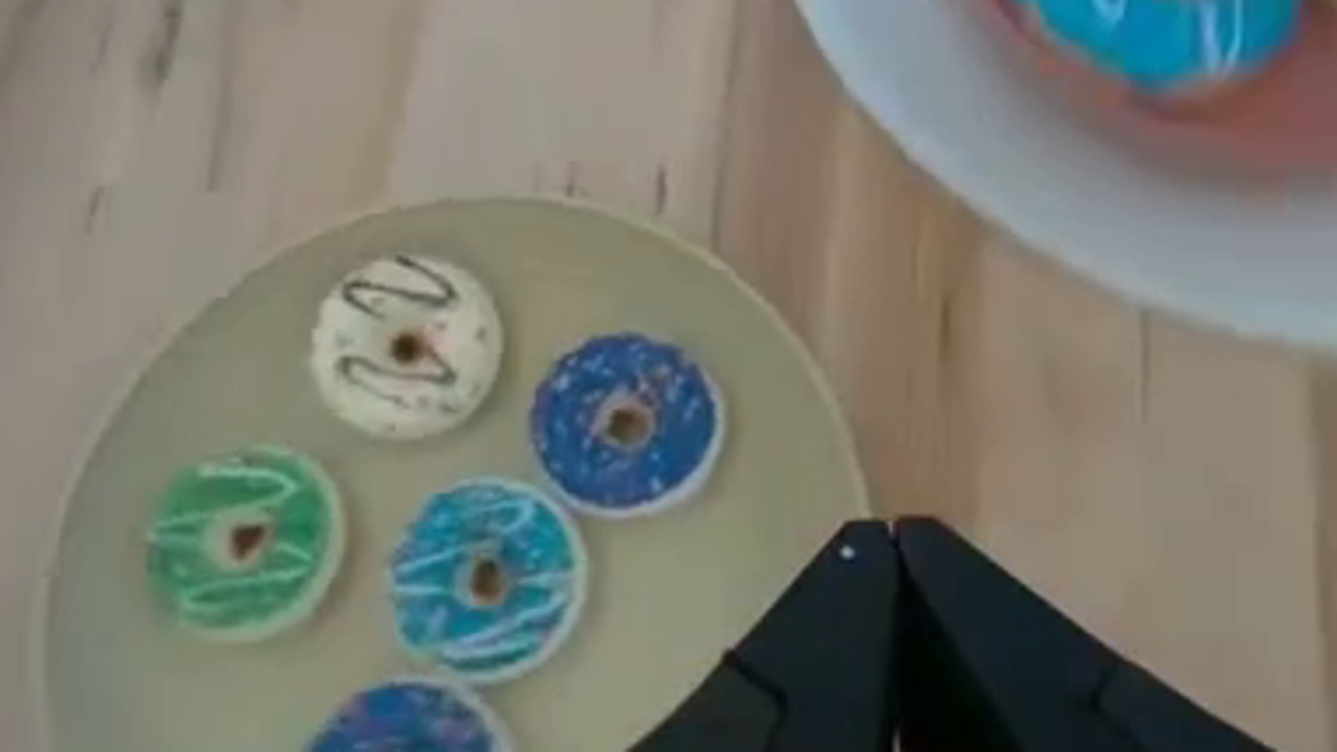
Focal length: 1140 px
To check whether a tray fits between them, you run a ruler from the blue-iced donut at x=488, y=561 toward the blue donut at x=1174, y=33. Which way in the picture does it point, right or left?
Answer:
right
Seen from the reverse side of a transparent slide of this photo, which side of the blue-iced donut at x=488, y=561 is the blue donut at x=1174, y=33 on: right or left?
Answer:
left
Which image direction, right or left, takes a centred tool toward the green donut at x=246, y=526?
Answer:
left
